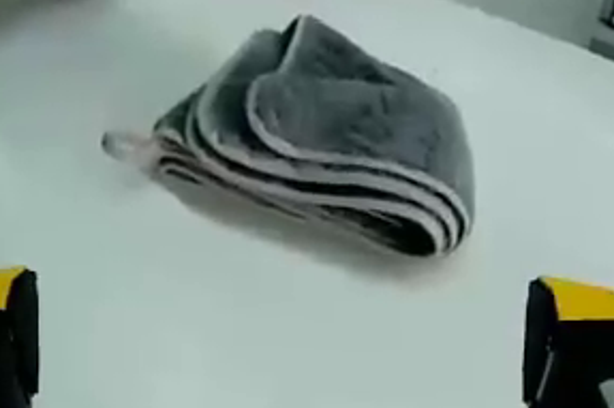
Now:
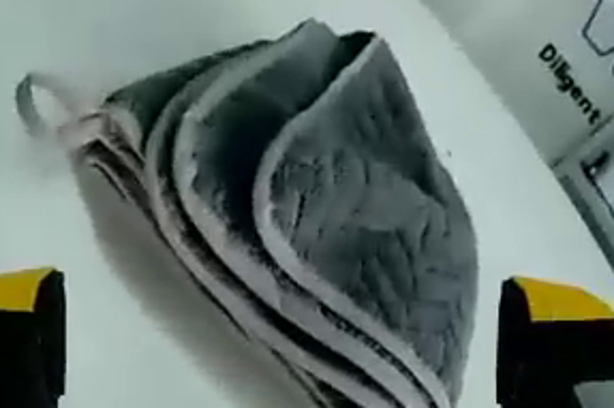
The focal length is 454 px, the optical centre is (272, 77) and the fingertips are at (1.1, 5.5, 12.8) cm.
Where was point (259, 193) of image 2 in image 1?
[253, 123]
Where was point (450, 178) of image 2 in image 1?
[400, 70]
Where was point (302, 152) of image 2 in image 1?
[266, 90]
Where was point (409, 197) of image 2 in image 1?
[358, 87]
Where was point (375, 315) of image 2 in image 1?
[359, 154]
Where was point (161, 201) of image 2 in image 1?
[209, 160]
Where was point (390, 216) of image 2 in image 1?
[348, 101]
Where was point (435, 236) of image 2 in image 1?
[393, 102]
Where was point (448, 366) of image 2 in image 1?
[432, 164]
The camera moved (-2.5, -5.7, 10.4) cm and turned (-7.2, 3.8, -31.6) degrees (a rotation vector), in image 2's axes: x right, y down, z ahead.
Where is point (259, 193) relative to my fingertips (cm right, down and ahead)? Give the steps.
In image 1: (253, 123)
Lens distortion: small
With the camera's turn undone = (253, 123) rotated by (7.2, -3.8, 31.6) degrees = (218, 44)
Disparity in y = 44 - 193 = -149 px
Pixels from centre = 44 - 77 = -33 px
Depth = (focal length · move down - pixels from centre · move ahead) / disparity = (454 · (-5.7) - (-33) · 10.4) / (-149) = (-2587.8 - (-343.2)) / (-149) = -2244.6 / (-149) = 15.1 cm
Right of the camera = (x - centre x) · depth / focal length = (259 - 272) · 15.1 / 454 = -0.4 cm
Down from the camera = (y - centre y) · depth / focal length = (193 - 77) · 15.1 / 454 = 3.9 cm
From the fingertips = (right, down, depth) - fingertips = (-0.4, 3.9, 15.1) - (1.1, 5.5, 12.8) = (-1.5, -1.6, 2.3) cm
Between the fingers? no
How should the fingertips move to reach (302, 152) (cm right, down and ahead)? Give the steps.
In image 1: (266, 90)
Lens distortion: small
With the camera's turn undone = (266, 90) rotated by (7.2, -3.8, 31.6) degrees = (247, 22)
Disparity in y = 22 - 152 = -130 px
Pixels from centre = 22 - 77 = -55 px
Depth = (focal length · move down - pixels from centre · move ahead) / disparity = (454 · (-5.7) - (-55) · 10.4) / (-130) = (-2587.8 - (-572)) / (-130) = -2015.8 / (-130) = 15.5 cm
Right of the camera = (x - centre x) · depth / focal length = (302 - 272) · 15.5 / 454 = 1.0 cm
Down from the camera = (y - centre y) · depth / focal length = (152 - 77) · 15.5 / 454 = 2.6 cm
From the fingertips = (right, down, depth) - fingertips = (1.0, 2.6, 15.5) - (1.1, 5.5, 12.8) = (-0.1, -2.9, 2.7) cm
Between the fingers? no
